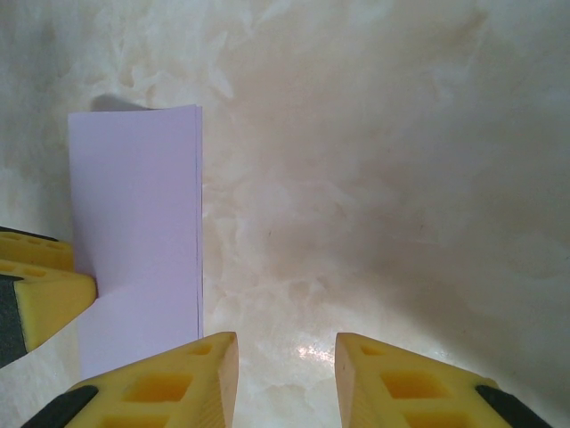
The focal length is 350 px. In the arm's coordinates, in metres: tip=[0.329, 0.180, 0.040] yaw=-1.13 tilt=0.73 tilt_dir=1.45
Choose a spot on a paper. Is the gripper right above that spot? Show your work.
Paper: at (135, 160)
Spot straight below the gripper: (341, 316)
Error right in the picture ≈ -0.116 m
Error up in the picture ≈ 0.057 m
Picture right, in the arm's axes = (cos(yaw), sin(yaw)) = (cos(-1.13), sin(-1.13)) = (0.427, -0.904)
Picture up, in the arm's axes = (-sin(yaw), cos(yaw)) = (0.904, 0.427)
Move = error right × picture right + error up × picture up = -0.116 × (0.427, -0.904) + 0.057 × (0.904, 0.427) = (0.002, 0.129) m
Goal = tip + move = (0.329, 0.180) + (0.002, 0.129) = (0.331, 0.309) m
Length of the move = √(0.002² + 0.129²) = 0.129 m
Lined up (within 0.02 m)? 0.129 ≥ 0.02, so no
